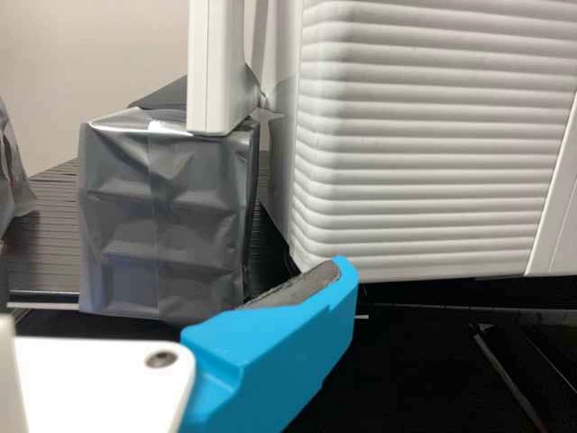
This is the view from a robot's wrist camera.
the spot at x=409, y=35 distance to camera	165 millimeters.
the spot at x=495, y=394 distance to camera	328 millimeters.
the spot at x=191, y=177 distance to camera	200 millimeters.
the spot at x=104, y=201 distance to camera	206 millimeters.
